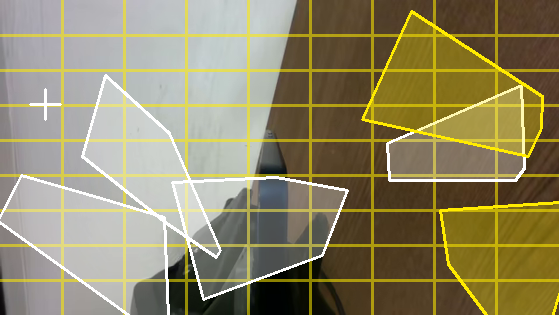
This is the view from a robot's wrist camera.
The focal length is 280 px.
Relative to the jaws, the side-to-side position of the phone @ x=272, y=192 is 1 millimeter left.
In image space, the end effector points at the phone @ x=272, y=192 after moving up.
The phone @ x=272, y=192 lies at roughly 74 millimeters from the camera.
